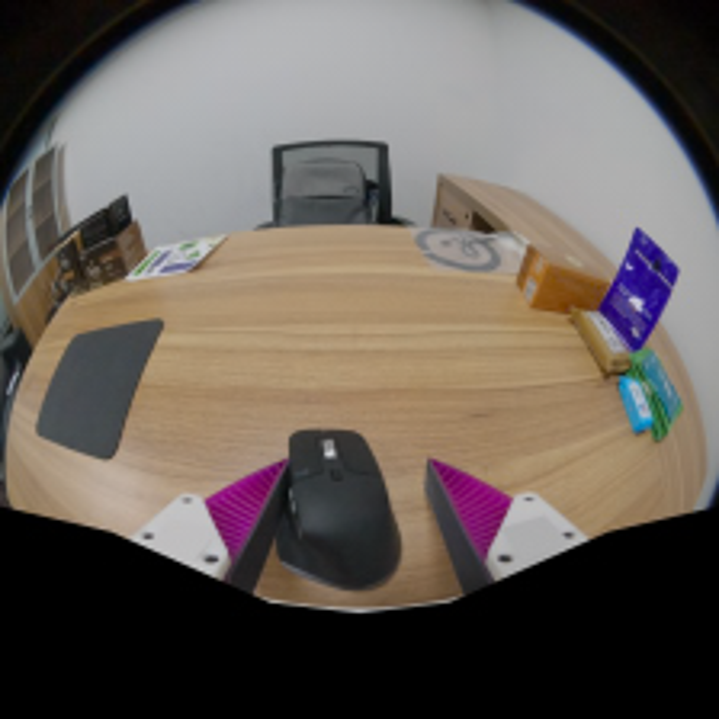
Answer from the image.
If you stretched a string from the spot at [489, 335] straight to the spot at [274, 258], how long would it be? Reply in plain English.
Best guess: 13 inches.
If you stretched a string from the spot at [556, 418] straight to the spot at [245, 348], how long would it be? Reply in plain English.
Best guess: 13 inches.
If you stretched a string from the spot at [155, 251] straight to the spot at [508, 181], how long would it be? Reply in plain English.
Best guess: 64 inches.
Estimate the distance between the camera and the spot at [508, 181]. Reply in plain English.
About 45 inches.
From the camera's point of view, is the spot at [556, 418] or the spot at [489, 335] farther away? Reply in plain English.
The spot at [489, 335] sits farther back.
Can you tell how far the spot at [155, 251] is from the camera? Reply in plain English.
Somewhere near 18 inches.
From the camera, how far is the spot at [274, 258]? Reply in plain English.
16 inches, roughly.
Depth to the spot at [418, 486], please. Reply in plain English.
It's roughly 8 inches from the lens.
